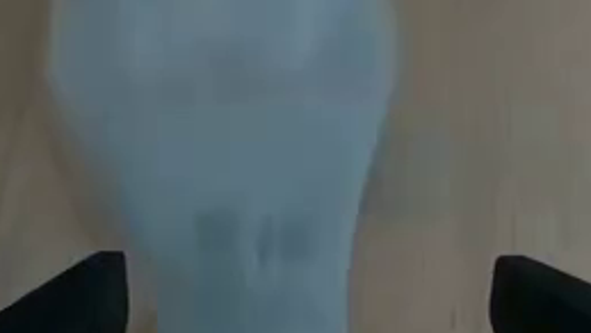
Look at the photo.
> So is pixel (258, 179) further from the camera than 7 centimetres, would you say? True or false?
True
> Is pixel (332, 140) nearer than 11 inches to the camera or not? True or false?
True
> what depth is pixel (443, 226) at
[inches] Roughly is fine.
Pixel (443, 226) sits about 6 inches away.
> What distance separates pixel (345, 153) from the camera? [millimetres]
Close to 113 millimetres.
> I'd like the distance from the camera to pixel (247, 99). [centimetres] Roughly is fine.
Around 11 centimetres.
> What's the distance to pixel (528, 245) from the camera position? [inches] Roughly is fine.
The depth is 6 inches.
